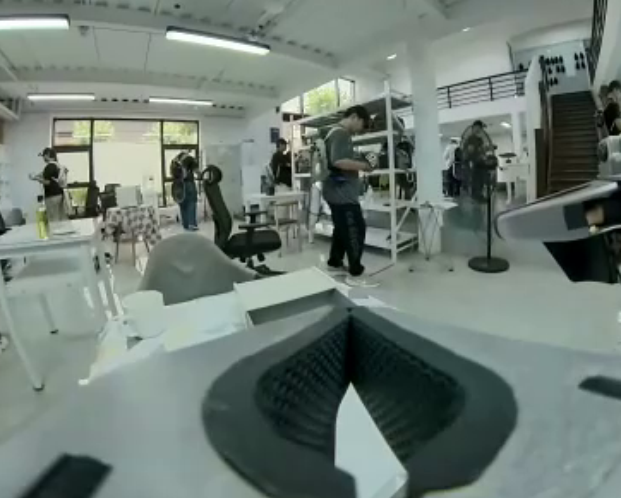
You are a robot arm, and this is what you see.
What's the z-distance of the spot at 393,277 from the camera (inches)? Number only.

98.1

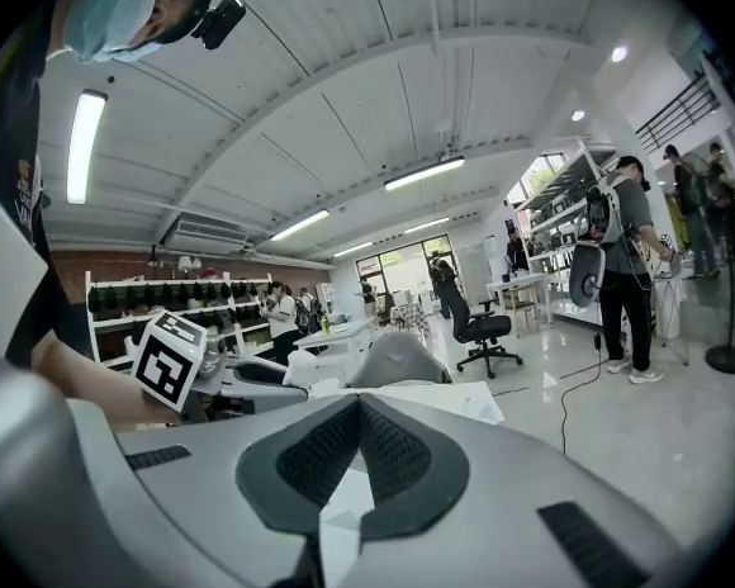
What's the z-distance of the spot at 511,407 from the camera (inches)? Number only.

43.5

